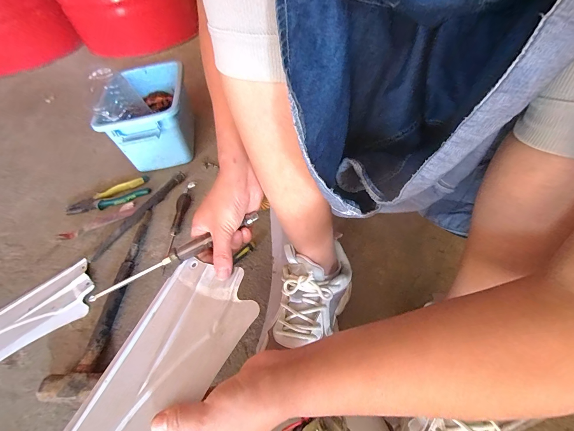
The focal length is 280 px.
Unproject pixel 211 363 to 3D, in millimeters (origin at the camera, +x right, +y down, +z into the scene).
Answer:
(-74, 146, 279)

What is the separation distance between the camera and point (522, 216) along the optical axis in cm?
22.1

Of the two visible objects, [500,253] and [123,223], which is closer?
[500,253]

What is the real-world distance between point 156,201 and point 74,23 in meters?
1.045

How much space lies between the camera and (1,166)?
0.786 meters

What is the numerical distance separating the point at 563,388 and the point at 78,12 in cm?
158.3

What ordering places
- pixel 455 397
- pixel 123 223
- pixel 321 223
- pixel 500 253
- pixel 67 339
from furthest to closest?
pixel 123 223 → pixel 67 339 → pixel 321 223 → pixel 500 253 → pixel 455 397

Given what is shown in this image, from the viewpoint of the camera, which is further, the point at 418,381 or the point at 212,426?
the point at 212,426

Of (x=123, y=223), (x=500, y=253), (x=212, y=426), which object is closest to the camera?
(x=212, y=426)

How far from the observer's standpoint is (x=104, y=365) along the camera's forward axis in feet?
1.491

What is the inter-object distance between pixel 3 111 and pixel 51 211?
0.605 m

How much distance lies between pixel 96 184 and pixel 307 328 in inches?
25.99

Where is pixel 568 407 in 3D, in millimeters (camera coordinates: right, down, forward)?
(149, 102, 150)

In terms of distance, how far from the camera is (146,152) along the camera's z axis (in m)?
0.663

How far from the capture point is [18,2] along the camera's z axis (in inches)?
40.33

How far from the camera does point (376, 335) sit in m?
0.214

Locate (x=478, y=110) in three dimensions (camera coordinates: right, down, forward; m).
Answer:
(0.114, -0.063, 0.169)

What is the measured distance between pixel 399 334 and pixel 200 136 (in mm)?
739

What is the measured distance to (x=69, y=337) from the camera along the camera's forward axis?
19.66 inches

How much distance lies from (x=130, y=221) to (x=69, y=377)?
305 millimetres

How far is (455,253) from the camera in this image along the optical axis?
529mm

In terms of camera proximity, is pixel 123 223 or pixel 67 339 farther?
pixel 123 223

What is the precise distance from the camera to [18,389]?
44.9 cm
